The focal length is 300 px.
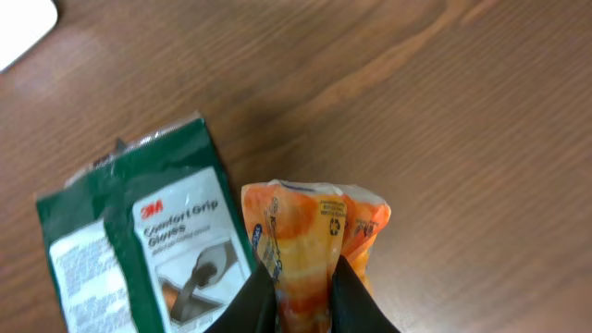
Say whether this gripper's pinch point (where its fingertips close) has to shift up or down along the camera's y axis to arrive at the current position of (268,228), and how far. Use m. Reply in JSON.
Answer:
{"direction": "up", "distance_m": 0.018}

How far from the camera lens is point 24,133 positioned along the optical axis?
9.36 inches

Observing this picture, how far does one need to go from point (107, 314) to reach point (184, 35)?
208 mm

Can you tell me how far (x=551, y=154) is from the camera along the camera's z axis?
7.51 inches

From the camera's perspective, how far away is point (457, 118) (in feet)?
0.664

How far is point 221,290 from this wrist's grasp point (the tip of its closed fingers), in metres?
0.104

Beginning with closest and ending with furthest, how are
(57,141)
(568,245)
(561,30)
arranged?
1. (568,245)
2. (561,30)
3. (57,141)

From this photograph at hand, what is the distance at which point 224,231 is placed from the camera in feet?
0.624

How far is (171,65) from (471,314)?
0.270m

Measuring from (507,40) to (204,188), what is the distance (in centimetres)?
23.4

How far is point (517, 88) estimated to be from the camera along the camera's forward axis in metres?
0.202

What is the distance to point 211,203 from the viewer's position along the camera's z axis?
0.196 metres

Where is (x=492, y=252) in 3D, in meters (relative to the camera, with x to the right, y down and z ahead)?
(0.119, 0.053, 0.183)

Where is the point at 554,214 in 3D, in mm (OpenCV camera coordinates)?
(158, 29, 184)

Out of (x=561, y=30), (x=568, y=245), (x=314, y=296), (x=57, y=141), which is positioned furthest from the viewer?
(x=57, y=141)

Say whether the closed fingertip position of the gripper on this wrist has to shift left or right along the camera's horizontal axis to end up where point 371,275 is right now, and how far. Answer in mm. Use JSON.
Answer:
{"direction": "right", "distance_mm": 47}

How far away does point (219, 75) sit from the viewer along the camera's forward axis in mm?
229

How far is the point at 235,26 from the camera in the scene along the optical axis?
0.236 m

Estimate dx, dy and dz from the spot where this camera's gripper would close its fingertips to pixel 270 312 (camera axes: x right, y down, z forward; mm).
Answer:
(-5, 0, -26)

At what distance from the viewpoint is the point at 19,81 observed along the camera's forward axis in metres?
0.248

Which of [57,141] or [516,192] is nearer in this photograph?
[516,192]

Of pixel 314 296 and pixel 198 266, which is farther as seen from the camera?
pixel 198 266

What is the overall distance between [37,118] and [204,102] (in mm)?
141

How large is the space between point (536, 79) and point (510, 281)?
0.135 metres

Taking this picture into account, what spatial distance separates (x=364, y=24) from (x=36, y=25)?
26.1 centimetres

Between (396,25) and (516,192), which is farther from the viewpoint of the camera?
(396,25)

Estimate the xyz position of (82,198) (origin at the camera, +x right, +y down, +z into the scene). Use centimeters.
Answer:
(-15.5, 2.3, 21.4)
